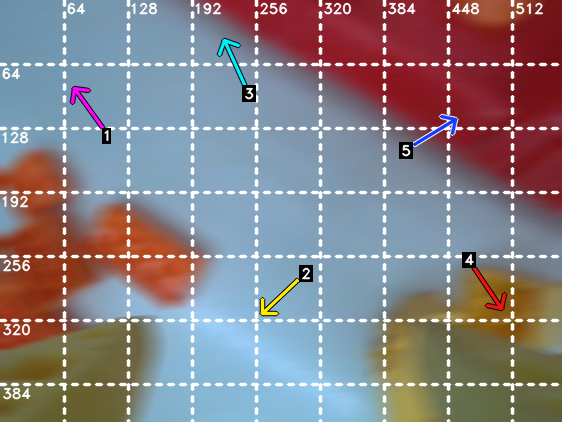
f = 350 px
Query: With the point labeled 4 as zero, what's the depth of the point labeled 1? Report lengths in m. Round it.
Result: Depth difference is 0.05 m.
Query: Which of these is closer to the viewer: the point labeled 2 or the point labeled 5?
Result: The nearer one is the point labeled 5.
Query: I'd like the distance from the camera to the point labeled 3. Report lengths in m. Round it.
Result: Depth: 0.19 m.
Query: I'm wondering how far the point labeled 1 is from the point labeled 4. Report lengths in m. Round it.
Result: Close to 0.26 m.
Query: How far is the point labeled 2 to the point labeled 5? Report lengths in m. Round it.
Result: Just about 0.14 m.
